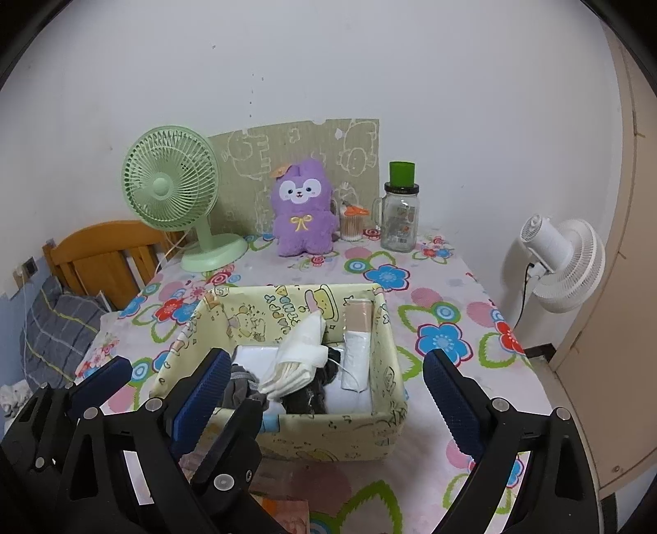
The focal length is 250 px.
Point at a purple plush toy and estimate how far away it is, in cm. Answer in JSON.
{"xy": [303, 214], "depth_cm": 49.9}
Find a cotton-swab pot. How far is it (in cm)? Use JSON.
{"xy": [352, 224], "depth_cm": 55.1}
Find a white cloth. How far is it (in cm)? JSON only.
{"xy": [298, 357], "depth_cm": 19.5}
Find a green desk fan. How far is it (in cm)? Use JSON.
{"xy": [177, 197], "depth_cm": 37.9}
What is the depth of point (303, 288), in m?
0.26
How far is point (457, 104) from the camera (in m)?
0.45
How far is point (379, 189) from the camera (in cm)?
58.5
